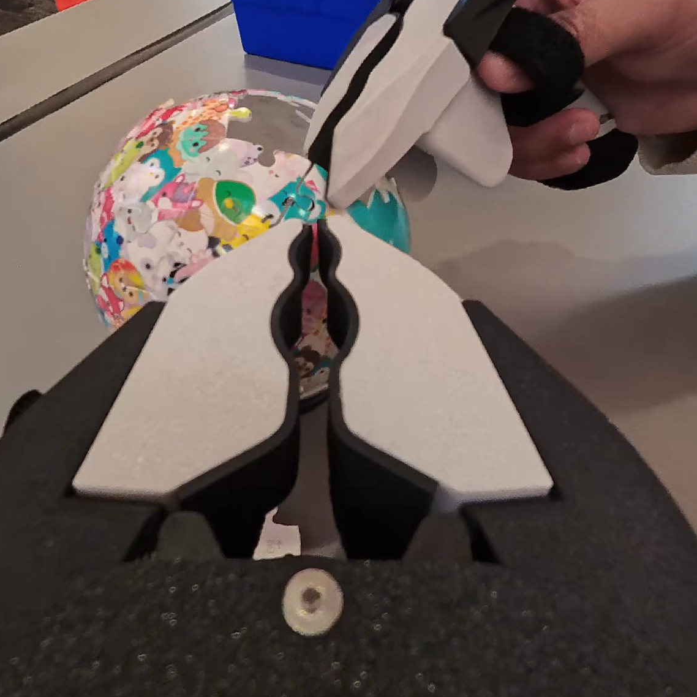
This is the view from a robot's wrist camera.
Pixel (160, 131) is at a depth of 146 millimeters.
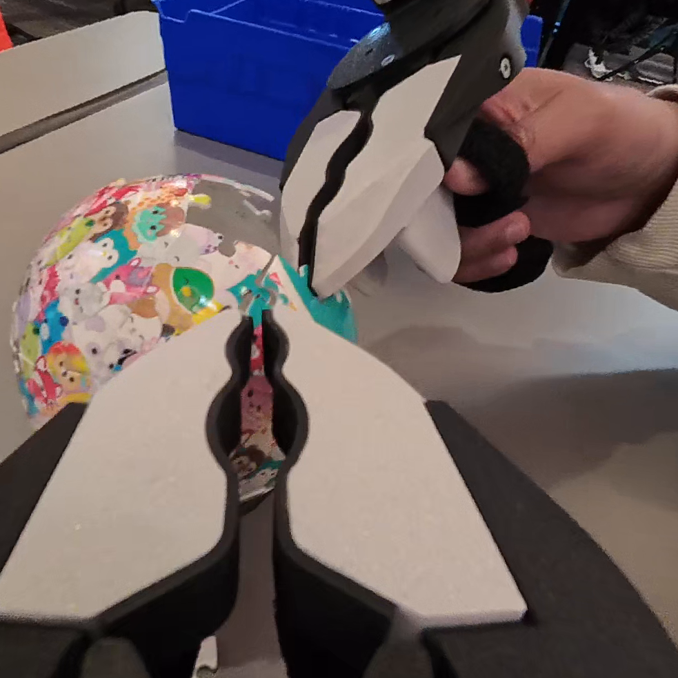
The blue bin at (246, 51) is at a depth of 422 millimeters.
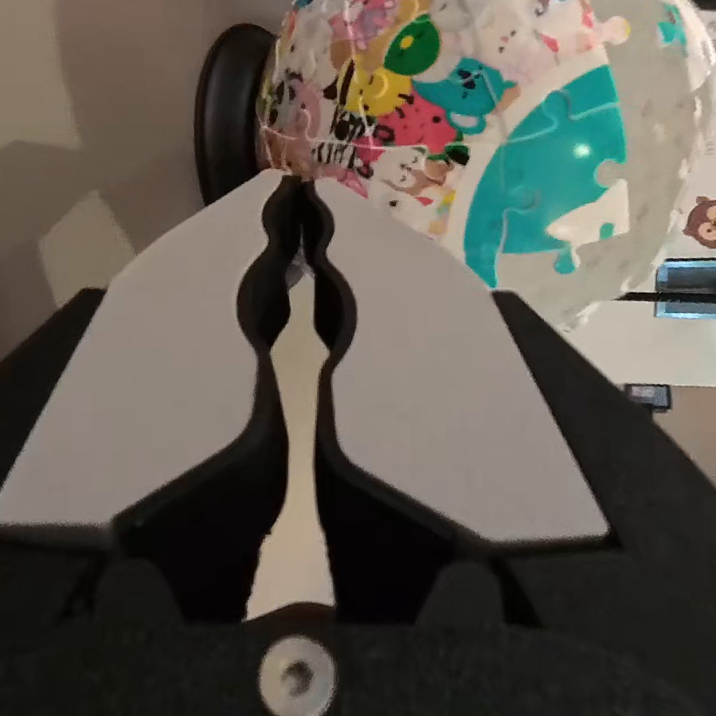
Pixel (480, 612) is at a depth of 63 millimeters.
